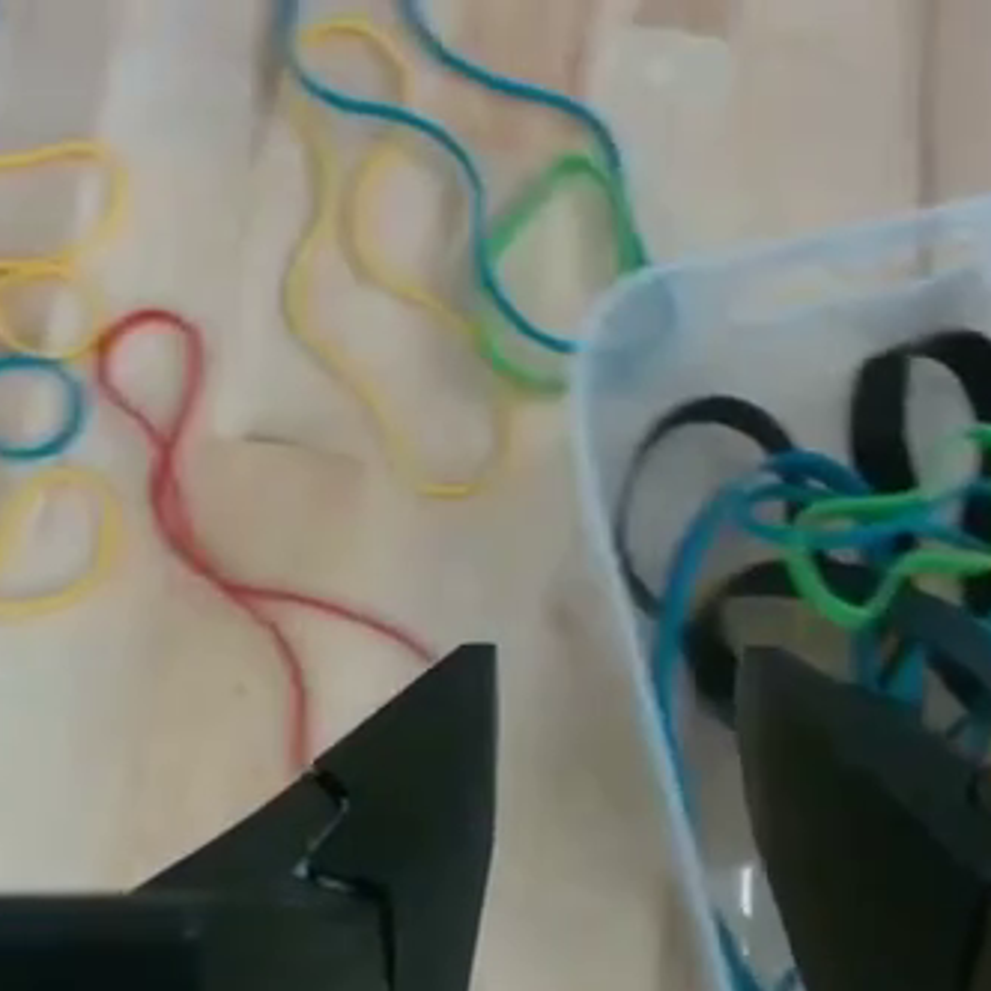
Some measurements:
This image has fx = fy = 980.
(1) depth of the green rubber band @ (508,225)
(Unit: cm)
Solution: 27
